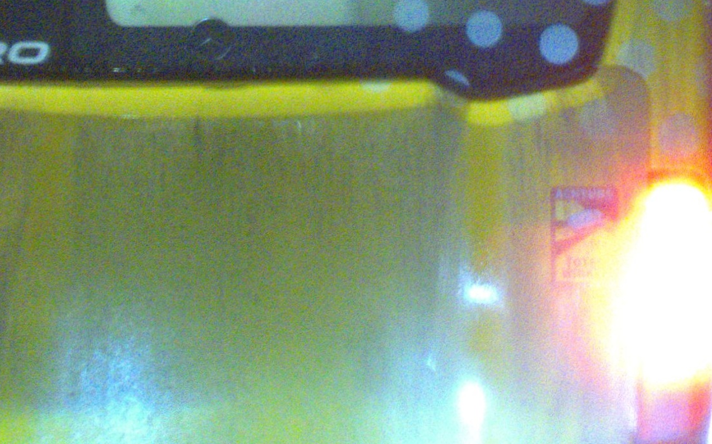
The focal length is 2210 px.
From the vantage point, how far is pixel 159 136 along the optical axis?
5376 millimetres

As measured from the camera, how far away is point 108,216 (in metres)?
5.37

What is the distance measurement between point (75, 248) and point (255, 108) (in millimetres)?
551

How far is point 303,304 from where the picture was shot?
539cm

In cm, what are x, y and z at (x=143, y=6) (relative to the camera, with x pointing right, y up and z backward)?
(-51, 52, -535)

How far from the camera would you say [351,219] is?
17.6 ft

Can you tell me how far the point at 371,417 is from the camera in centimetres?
537

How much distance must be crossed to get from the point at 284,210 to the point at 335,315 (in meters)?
0.28

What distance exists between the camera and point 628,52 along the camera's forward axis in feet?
17.8

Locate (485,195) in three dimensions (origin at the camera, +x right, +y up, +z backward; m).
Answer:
(0.31, 0.06, -5.37)

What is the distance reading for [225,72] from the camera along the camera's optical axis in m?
5.38

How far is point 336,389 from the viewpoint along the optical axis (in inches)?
211

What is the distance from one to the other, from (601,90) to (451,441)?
3.04ft

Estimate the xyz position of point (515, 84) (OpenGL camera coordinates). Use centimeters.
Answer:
(39, 33, -540)

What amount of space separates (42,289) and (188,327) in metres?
0.37

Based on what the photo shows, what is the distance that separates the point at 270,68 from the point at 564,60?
0.72m

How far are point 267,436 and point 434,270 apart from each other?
1.87 ft

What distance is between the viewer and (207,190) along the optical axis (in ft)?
17.6
